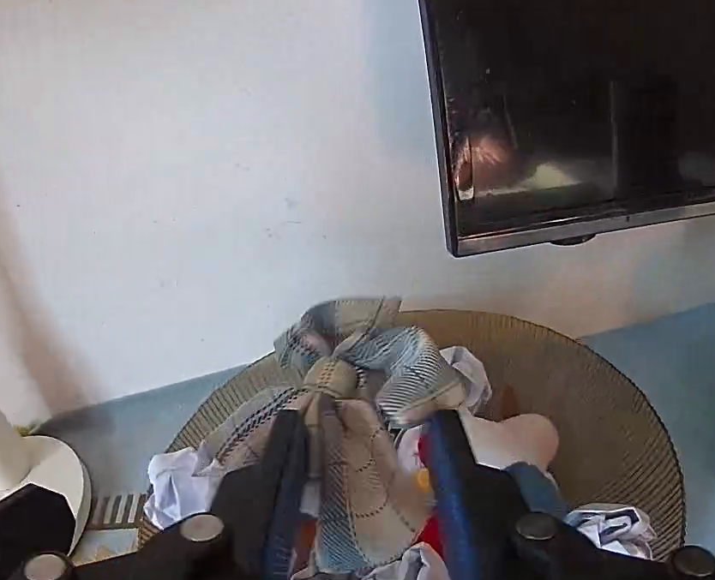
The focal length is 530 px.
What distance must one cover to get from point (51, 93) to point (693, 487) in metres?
0.47

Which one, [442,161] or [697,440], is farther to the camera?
[697,440]

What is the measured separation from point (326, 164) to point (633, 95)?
18.1 centimetres

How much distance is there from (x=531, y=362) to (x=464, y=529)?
0.24 meters

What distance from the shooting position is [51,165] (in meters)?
0.29

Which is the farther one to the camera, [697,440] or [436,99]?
[697,440]

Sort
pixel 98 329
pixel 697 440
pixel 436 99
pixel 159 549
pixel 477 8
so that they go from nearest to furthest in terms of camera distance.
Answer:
pixel 159 549 < pixel 477 8 < pixel 436 99 < pixel 697 440 < pixel 98 329

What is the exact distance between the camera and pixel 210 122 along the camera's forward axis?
0.960 feet

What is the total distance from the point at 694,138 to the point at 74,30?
0.34 metres

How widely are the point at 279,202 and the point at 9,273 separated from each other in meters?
0.21

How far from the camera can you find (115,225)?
320mm

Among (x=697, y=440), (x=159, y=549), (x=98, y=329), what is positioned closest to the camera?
(x=159, y=549)

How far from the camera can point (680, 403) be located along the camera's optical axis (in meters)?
0.33

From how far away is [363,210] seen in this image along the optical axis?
0.33 m

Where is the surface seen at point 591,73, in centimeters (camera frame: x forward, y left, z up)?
(19.6, -9.9, 9.2)

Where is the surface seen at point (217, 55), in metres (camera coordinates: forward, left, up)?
(0.272, 0.080, 0.133)

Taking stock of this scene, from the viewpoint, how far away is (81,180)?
11.84 inches

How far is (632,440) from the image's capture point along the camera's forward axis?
24.2cm

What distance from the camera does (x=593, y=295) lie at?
384 millimetres

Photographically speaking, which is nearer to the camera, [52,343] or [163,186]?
[163,186]

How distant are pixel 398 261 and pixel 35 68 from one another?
270mm

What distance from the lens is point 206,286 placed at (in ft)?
1.15

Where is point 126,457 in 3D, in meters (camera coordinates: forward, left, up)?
(0.367, 0.179, -0.129)
